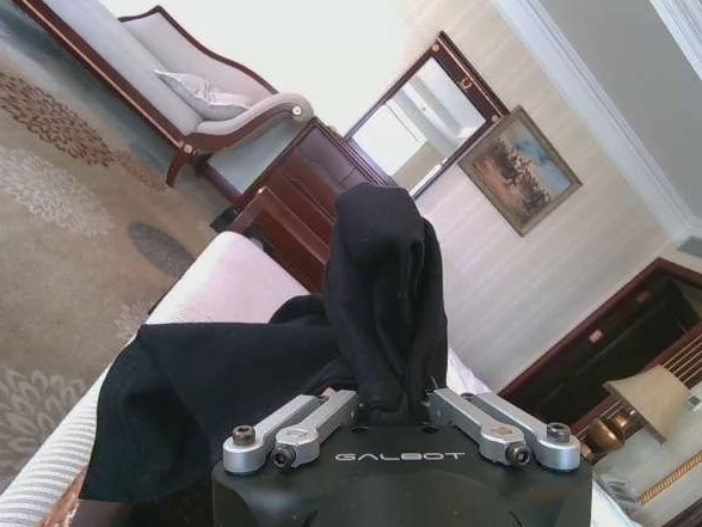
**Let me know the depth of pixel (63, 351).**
around 1.16m

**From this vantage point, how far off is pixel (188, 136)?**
around 2.58m

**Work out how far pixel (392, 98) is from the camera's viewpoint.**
around 3.29m

